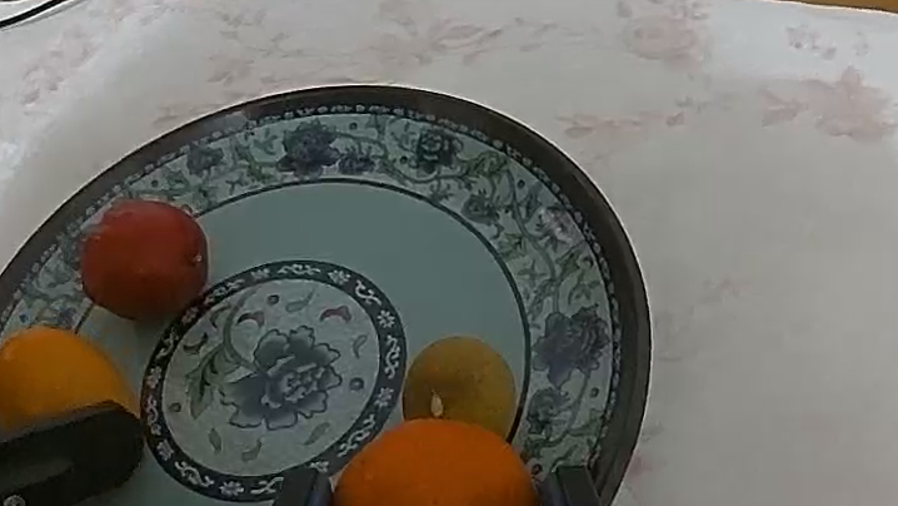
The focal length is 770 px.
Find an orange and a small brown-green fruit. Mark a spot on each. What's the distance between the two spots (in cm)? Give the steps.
Orange: pixel (55, 376), depth: about 15.8 cm
Small brown-green fruit: pixel (462, 385), depth: about 14.4 cm
Offset in the image plane: about 9.1 cm
Depth offset = 15.8 - 14.4 = 1.4 cm
Total distance = sqrt(offset in the image plane^2 + depth offset^2) = sqrt(9.1^2 + 1.4^2) = 9.2 cm
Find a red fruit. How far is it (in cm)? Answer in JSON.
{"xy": [143, 257], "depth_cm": 17.8}
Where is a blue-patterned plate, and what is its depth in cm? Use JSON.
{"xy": [568, 226], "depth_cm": 18.1}
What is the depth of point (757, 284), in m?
0.18
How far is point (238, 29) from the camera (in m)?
0.31
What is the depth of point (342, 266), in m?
0.20
